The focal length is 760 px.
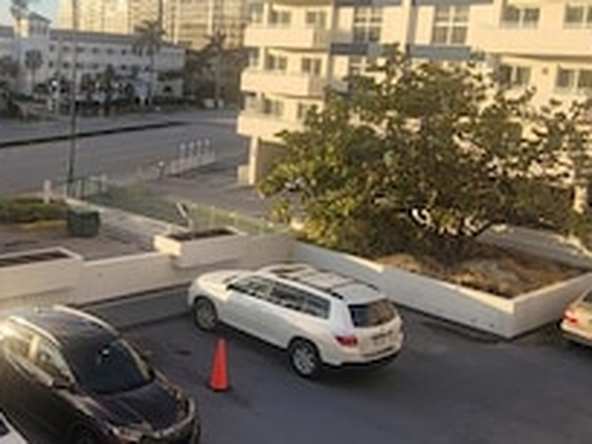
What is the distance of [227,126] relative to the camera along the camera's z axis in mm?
78407

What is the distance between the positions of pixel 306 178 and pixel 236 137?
149ft

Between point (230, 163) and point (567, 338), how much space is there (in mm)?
33638

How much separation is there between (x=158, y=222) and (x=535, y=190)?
12649 mm

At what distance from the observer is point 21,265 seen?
584 inches

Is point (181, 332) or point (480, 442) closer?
point (480, 442)

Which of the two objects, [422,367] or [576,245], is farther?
[576,245]

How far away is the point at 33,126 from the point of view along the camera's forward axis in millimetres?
63601

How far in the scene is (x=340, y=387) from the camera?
1428cm

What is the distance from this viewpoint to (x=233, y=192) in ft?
130

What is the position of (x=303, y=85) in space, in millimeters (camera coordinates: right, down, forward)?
(57, -6880, 39412)

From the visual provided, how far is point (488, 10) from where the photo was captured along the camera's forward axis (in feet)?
111

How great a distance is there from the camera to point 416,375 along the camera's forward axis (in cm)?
1542

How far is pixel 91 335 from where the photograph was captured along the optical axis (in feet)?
35.9

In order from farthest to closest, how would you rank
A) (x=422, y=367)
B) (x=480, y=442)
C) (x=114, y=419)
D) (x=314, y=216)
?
1. (x=314, y=216)
2. (x=422, y=367)
3. (x=480, y=442)
4. (x=114, y=419)

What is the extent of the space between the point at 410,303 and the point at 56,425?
1108 centimetres

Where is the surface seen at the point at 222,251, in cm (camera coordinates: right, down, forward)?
(-202, 74, 1985)

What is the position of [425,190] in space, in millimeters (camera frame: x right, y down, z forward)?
(3128, -888, 21764)

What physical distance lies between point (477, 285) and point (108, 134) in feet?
157

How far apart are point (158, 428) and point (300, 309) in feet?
16.7

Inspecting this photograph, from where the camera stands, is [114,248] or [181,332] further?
[114,248]

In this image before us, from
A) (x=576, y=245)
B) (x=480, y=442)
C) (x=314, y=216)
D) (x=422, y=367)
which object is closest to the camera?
(x=480, y=442)

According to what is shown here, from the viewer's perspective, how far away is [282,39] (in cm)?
4125
